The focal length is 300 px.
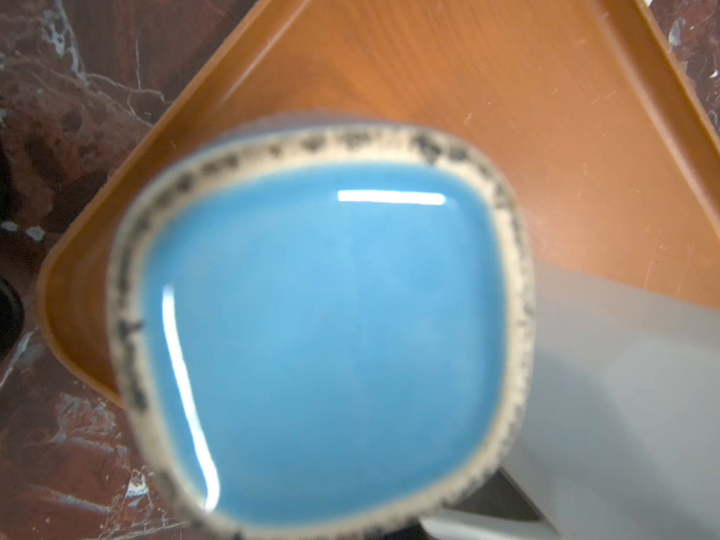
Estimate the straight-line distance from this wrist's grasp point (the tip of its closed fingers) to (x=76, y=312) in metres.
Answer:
0.12

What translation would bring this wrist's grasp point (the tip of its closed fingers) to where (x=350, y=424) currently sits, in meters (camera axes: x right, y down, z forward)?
(0.005, -0.021, -0.032)

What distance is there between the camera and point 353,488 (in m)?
0.06

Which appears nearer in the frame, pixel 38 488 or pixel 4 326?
pixel 4 326

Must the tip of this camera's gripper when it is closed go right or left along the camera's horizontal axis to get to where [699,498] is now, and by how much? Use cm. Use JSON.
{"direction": "right", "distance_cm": 7.0}

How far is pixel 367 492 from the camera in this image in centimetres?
6.4

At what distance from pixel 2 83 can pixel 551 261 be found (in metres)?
0.25

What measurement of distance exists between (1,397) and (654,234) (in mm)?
330

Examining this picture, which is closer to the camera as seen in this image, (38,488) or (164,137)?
(164,137)

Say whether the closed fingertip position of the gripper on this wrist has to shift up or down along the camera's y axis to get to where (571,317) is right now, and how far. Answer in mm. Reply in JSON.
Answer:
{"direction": "up", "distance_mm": 37}

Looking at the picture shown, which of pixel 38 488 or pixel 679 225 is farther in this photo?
pixel 679 225

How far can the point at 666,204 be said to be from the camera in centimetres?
17.3

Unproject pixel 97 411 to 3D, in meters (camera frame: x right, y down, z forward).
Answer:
(-0.123, 0.062, 0.134)

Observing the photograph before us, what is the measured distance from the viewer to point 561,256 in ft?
0.54

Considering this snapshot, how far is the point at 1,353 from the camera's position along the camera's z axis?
94 mm

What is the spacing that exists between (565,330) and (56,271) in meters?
0.18

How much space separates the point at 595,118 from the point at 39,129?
0.25 m

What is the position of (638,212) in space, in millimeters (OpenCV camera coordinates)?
(147, -29, 170)

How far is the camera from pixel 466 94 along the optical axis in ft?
0.46

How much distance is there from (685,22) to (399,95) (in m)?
0.15

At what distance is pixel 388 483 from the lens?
6.2 cm

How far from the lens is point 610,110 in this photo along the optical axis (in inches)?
6.16

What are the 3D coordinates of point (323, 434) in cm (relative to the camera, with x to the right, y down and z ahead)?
(-0.8, 3.1, 6.0)

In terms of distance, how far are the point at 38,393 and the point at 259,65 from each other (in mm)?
167

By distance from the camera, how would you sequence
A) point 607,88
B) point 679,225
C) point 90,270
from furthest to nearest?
1. point 679,225
2. point 607,88
3. point 90,270

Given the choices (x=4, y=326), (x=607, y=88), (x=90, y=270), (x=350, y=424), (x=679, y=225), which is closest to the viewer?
(x=350, y=424)

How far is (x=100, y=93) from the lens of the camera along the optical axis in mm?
113
